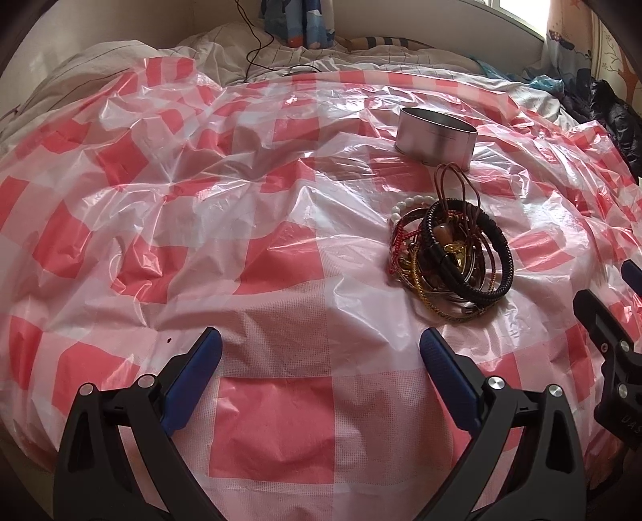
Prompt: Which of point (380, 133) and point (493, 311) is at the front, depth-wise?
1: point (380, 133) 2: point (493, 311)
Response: 2

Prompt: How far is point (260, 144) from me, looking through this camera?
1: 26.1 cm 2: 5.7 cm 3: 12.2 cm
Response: 1

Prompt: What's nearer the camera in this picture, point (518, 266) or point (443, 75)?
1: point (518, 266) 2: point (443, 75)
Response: 1

